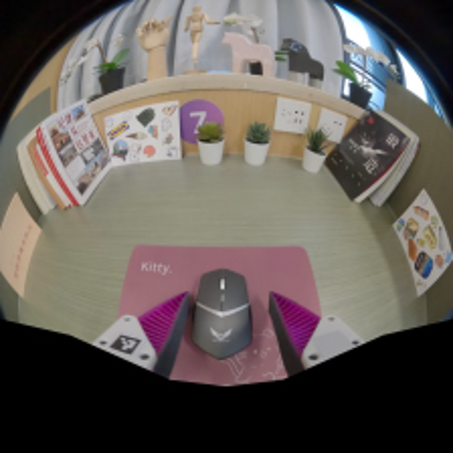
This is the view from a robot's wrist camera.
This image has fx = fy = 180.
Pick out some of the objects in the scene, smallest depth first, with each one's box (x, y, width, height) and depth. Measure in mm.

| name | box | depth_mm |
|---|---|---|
| black computer mouse | [192, 269, 61, 91] | 152 |
| pink mouse pad | [119, 245, 203, 141] | 219 |
| white power outlet | [318, 109, 30, 35] | 344 |
| white power outlet | [275, 97, 36, 36] | 344 |
| small potted succulent | [198, 121, 26, 45] | 349 |
| small potted succulent | [245, 121, 26, 45] | 351 |
| sticker sheet | [105, 101, 77, 65] | 359 |
| small potted succulent | [303, 129, 25, 45] | 360 |

